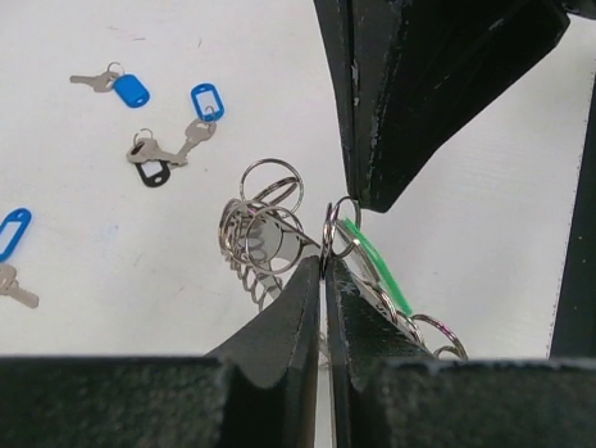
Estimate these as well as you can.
* **the spot at pixel (551,12) depth estimate:** 5.0 inches.
* **the spot at pixel (377,18) depth from viewpoint:** 4.5 inches.
* **d(the spot at pixel (551,12), the spot at pixel (328,103)):** 11.1 inches.
* **farther target (the spot at pixel (82,66), the spot at pixel (14,198)):** The spot at pixel (82,66).
* **the spot at pixel (513,254) distance from viewpoint:** 12.0 inches.
* **camera-to-spot at pixel (328,103) distance:** 15.9 inches.
